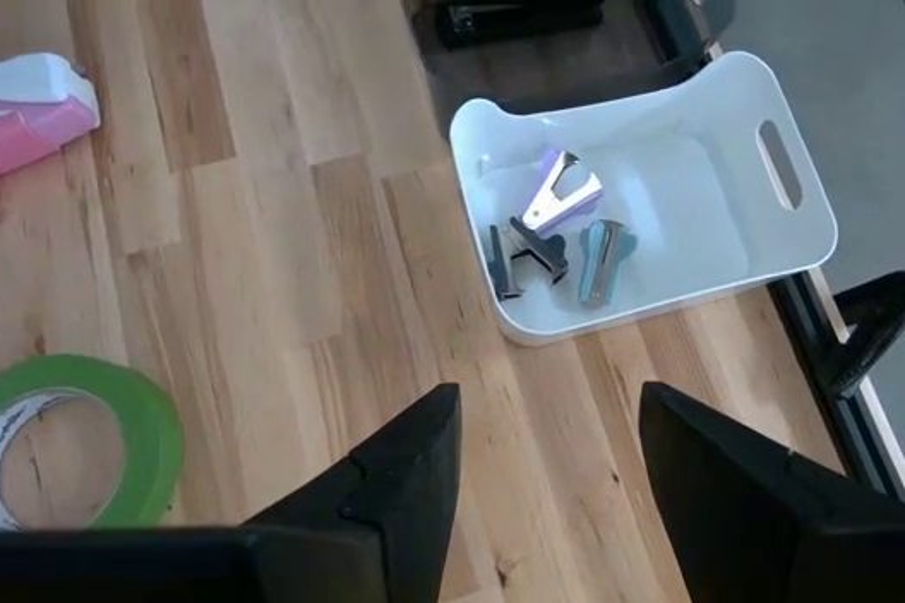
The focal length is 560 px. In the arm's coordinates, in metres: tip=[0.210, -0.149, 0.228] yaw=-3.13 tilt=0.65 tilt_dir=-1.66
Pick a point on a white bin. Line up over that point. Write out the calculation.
White bin: pixel (703, 189)
Where the gripper would land: (492, 450)
Offset right in the picture ≈ 0.145 m
Offset up in the picture ≈ 0.177 m
Picture right, in the arm's axes = (cos(yaw), sin(yaw)) = (cos(-3.13), sin(-3.13)) = (-1.000, -0.012)
Picture up, in the arm's axes = (-sin(yaw), cos(yaw)) = (0.012, -1.000)
Move = offset right * picture right + offset up * picture up = 0.145 * (-1.000, -0.012) + 0.177 * (0.012, -1.000) = (-0.143, -0.179) m
Target = tip + move = (0.210, -0.149) + (-0.143, -0.179) = (0.067, -0.328) m
Length of the move = sqrt((-0.143)^2 + (-0.179)^2) = 0.229 m
Lined up already (within 0.02 m)? 0.229 >= 0.02, so no
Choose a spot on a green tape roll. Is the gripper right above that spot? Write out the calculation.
Green tape roll: pixel (52, 379)
Where the gripper would land: (492, 450)
Offset right in the picture ≈ -0.250 m
Offset up in the picture ≈ 0.036 m
Picture right, in the arm's axes = (cos(yaw), sin(yaw)) = (cos(-3.13), sin(-3.13)) = (-1.000, -0.012)
Picture up, in the arm's axes = (-sin(yaw), cos(yaw)) = (0.012, -1.000)
Move = offset right * picture right + offset up * picture up = -0.250 * (-1.000, -0.012) + 0.036 * (0.012, -1.000) = (0.250, -0.033) m
Target = tip + move = (0.210, -0.149) + (0.250, -0.033) = (0.460, -0.182) m
Length of the move = sqrt(0.250^2 + (-0.033)^2) = 0.252 m
Lined up (within 0.02 m)? 0.252 >= 0.02, so no
